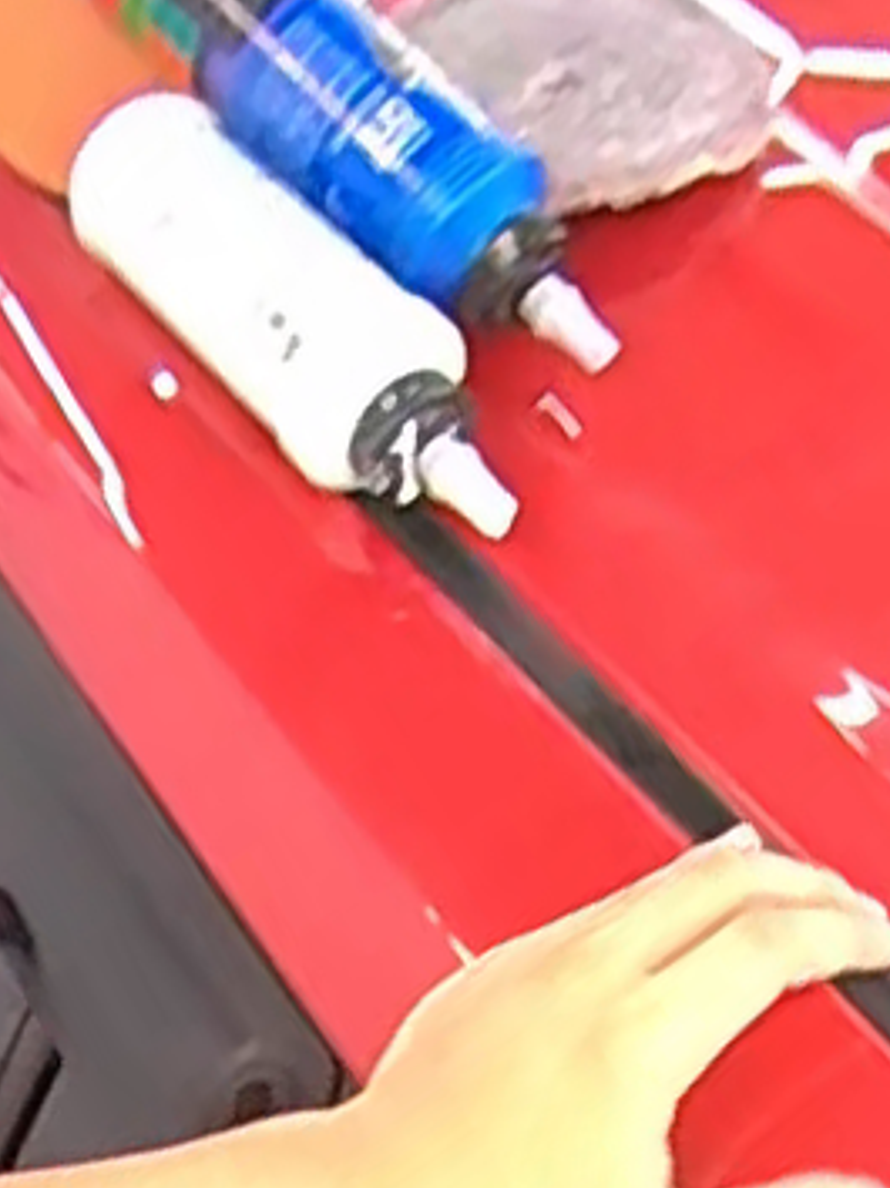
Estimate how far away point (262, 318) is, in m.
0.593
